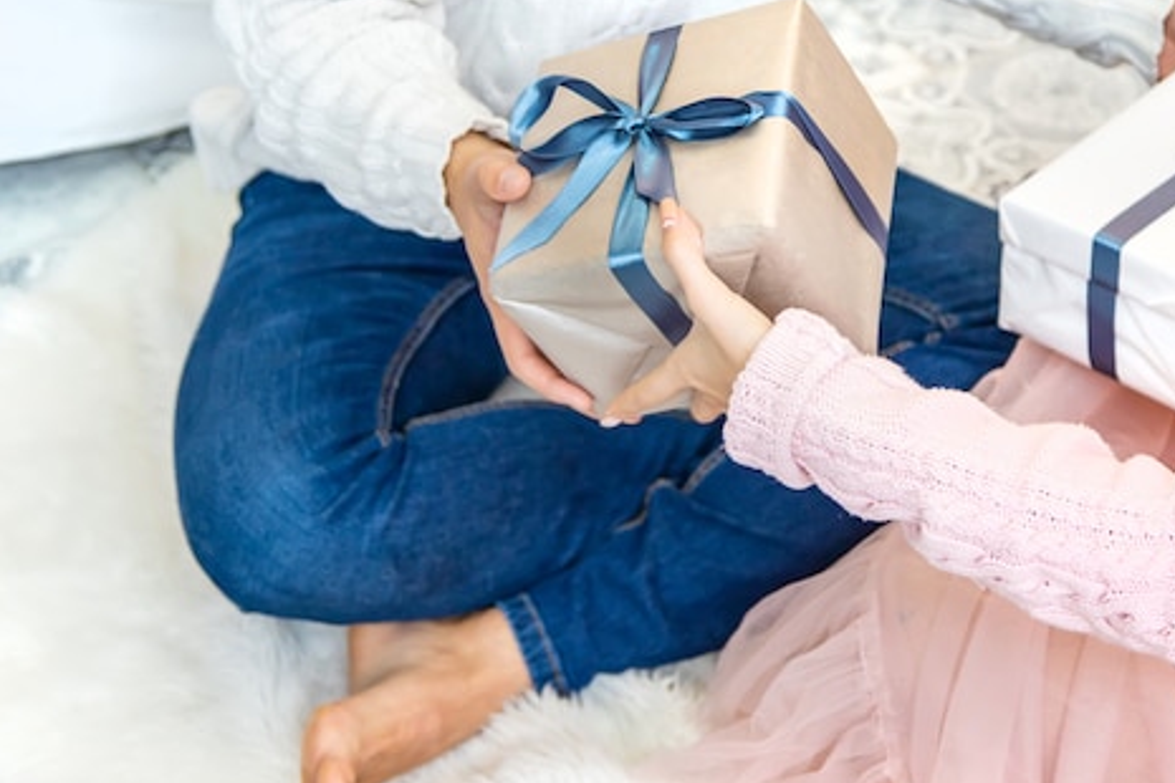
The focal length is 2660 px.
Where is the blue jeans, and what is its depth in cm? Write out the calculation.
Pixel: (478, 478)
Opposite edges: (175, 440), (994, 364)
Apparent size = sqrt((994 - 175)^2 + (440 - 364)^2) = 823 px
Physical size ≈ 50.0 cm
Distance from the camera = focal length * physical size / apparent size = 2660 * 50.0 / 823 = 161.6 cm
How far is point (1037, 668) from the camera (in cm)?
141.9
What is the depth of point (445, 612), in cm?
162.1
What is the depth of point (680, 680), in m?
1.63
